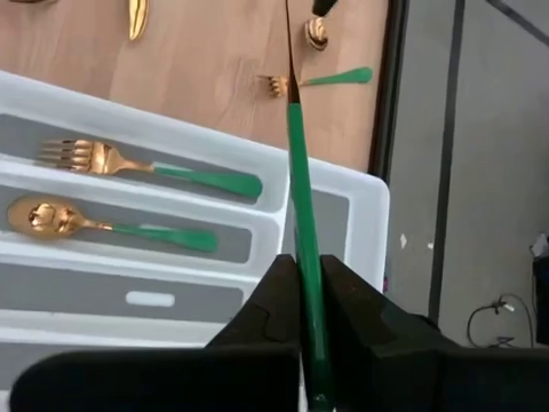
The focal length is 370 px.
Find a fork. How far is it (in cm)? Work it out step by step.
Location: (87, 156)
Endpoints: (40, 149), (261, 182)
Apparent size = √((261 - 40)² + (182 - 149)²) = 223 px
Real size ≈ 19.5 cm
Depth = focal length × real size / apparent size = 370 × 19.5 / 223 = 32.4 cm
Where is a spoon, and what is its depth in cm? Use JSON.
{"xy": [44, 218], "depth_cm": 29.3}
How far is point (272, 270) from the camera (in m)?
0.095
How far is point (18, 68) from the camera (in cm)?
29.9
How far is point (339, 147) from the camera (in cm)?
43.8
